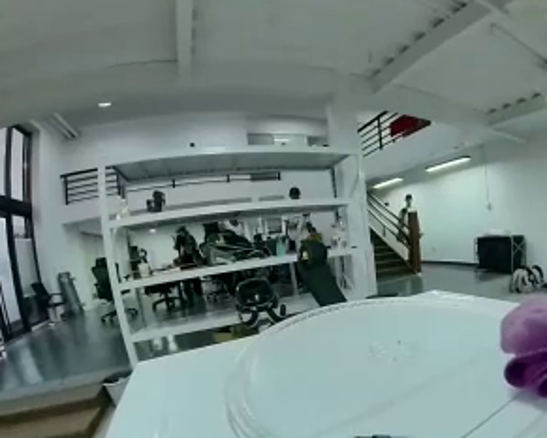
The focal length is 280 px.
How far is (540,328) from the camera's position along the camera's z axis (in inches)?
3.92

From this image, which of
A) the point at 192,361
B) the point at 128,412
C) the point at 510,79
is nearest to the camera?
the point at 128,412

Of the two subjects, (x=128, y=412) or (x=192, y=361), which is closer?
(x=128, y=412)

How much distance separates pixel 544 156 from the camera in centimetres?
352.1

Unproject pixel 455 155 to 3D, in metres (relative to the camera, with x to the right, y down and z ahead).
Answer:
(3.527, -1.502, 5.087)

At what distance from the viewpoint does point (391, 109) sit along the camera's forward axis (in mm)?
3188

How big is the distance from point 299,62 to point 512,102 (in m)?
2.86

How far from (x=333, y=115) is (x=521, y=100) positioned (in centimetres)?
265.2

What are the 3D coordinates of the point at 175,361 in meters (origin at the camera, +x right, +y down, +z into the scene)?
(-0.110, 0.141, 0.280)

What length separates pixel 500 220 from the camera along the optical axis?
4.24 meters

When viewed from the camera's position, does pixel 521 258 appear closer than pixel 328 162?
No

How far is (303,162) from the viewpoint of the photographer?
2.69m

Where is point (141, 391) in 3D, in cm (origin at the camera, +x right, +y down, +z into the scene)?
(-12.7, 14.2, 22.6)

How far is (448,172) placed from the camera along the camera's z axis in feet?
17.39

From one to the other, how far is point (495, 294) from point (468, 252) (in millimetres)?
1620

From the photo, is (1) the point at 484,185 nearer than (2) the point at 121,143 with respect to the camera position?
Yes

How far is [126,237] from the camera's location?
2.43m

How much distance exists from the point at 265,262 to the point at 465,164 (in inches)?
194.28

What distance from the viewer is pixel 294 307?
7.167 ft

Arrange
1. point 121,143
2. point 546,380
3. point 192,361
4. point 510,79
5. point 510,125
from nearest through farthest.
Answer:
point 546,380 < point 192,361 < point 510,79 < point 510,125 < point 121,143

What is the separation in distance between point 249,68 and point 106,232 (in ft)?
6.32

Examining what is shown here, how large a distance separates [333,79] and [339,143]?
0.70 metres

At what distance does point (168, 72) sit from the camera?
8.803 ft
